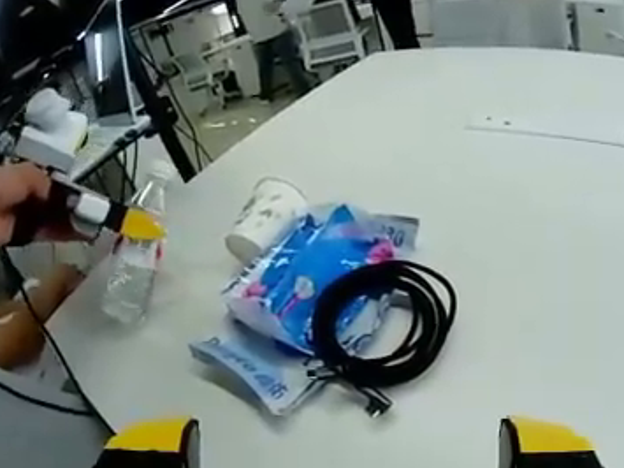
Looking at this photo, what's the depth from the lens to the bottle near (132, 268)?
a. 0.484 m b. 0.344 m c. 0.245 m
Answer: b
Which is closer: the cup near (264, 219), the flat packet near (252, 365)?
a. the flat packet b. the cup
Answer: a
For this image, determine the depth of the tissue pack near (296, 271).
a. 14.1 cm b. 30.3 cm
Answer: b
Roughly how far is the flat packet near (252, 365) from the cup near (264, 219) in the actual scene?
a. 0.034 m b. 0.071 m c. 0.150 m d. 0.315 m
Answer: c
